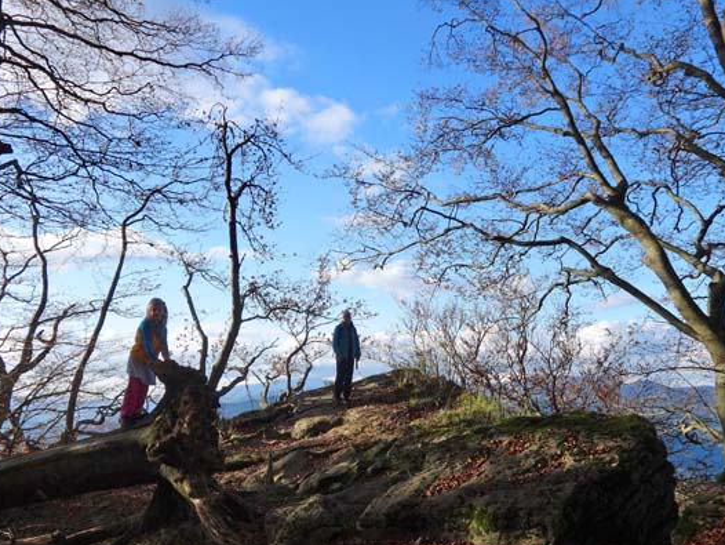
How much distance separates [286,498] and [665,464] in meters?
4.22

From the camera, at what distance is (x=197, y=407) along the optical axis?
21.6 feet

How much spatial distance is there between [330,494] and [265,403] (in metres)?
11.1

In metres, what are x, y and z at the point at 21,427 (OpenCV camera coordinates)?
(-7.02, 3.18, 13.17)

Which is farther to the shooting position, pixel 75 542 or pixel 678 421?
pixel 678 421

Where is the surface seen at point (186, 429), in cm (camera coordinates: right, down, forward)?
(-178, 159, 645)

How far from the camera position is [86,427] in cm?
1398

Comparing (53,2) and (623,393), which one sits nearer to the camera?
(53,2)

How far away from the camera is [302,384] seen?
1792cm

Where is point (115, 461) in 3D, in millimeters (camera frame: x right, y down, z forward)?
(-2691, 2058, 6943)

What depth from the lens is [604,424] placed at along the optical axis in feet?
20.0

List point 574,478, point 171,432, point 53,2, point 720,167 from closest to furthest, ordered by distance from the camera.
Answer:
point 574,478
point 171,432
point 53,2
point 720,167

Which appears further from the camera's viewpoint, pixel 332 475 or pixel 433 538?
pixel 332 475

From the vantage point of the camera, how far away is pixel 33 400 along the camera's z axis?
13.9 meters

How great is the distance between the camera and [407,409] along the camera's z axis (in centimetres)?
1275

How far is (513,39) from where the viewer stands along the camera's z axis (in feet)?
39.8

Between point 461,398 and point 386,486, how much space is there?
644 cm

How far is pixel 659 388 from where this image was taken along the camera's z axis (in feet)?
39.8

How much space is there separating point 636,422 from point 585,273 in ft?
20.6

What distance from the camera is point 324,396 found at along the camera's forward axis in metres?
16.8

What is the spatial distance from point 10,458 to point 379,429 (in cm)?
593

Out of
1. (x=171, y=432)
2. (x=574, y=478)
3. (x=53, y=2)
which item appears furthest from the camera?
(x=53, y=2)

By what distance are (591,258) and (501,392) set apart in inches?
122
